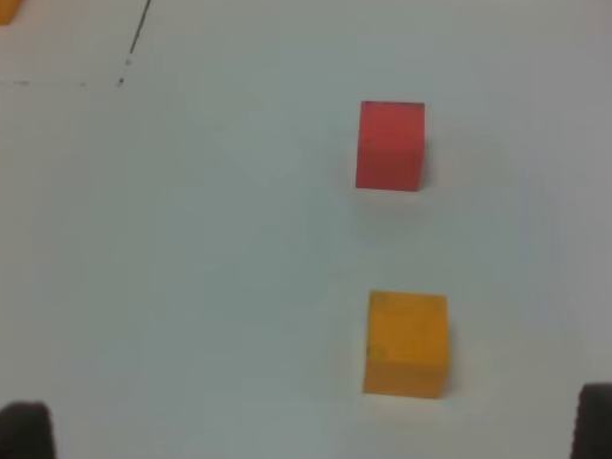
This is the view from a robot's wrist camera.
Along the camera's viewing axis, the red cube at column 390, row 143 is 44.2 cm out.
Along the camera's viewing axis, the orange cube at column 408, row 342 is 35.7 cm out.
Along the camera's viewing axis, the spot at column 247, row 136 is 49.8 cm out.
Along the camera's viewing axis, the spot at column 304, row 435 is 36.1 cm out.
